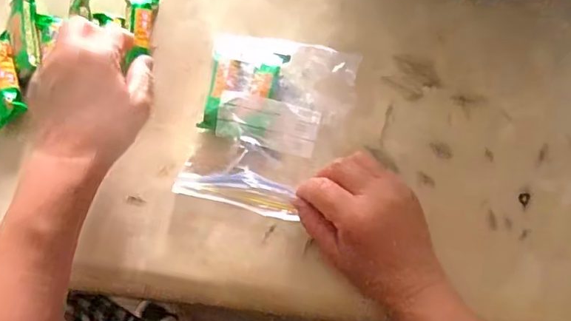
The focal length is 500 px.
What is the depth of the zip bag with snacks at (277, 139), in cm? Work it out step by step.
Edge pixels: (298, 42), (249, 211)
Real span ~ 14.9 cm
Apparent span = sqrt((298 - 249)**2 + (211 - 42)**2) = 176 px
Distance from the camera = focal length * real span / apparent span = 500 * 14.9 / 176 = 42.3 cm
